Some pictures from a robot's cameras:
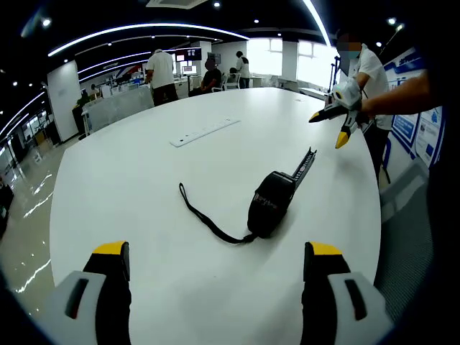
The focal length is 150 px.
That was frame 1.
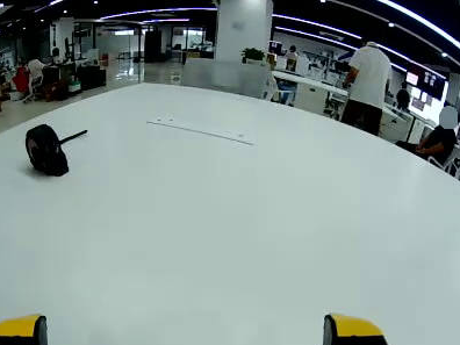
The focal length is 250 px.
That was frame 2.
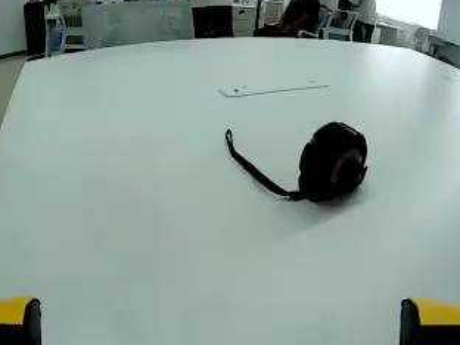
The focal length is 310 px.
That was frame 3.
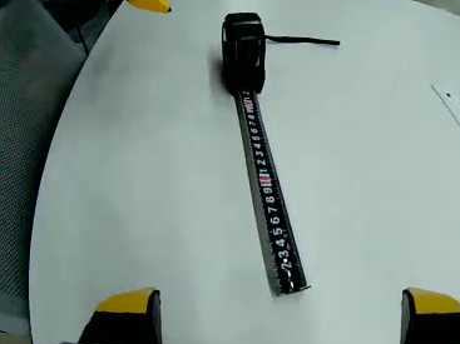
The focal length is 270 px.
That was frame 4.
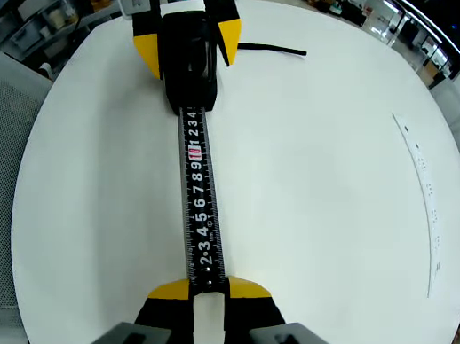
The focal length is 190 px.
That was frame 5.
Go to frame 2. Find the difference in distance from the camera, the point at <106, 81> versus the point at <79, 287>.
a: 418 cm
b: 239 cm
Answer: a: 418 cm
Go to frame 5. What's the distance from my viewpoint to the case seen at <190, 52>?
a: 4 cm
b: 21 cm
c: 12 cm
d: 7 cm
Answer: c: 12 cm
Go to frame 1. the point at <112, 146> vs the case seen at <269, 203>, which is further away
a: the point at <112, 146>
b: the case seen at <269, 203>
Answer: a: the point at <112, 146>
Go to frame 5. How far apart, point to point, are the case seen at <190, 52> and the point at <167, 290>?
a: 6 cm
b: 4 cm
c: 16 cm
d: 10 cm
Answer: c: 16 cm
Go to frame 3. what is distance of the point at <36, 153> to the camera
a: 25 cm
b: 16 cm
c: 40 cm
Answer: c: 40 cm
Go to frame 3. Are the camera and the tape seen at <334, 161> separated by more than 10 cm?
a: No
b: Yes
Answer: b: Yes
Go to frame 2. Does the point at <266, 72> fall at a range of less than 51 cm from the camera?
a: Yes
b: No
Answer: b: No
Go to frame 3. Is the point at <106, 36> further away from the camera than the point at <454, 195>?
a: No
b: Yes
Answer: b: Yes
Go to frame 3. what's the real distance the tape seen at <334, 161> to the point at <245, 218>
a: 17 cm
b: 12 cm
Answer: b: 12 cm
